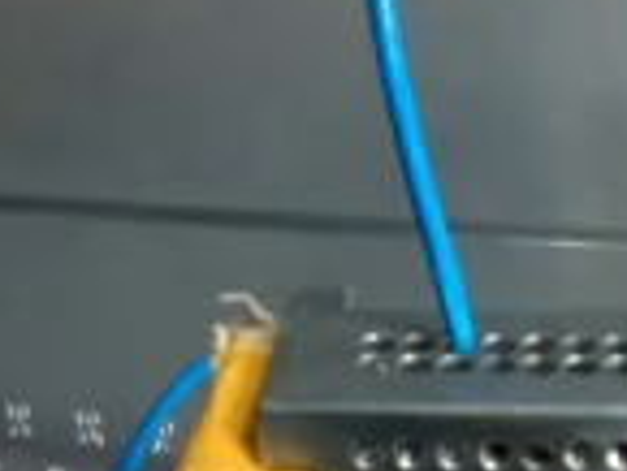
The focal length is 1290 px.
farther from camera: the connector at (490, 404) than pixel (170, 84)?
No
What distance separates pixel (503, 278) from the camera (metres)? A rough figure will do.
Somewhere near 0.27 m.
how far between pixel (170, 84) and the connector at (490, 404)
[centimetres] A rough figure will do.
Best guess: 20 cm.
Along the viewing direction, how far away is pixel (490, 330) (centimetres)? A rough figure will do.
Estimated at 12 cm.
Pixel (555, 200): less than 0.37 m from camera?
Yes
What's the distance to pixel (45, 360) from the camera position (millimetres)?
About 329 mm.
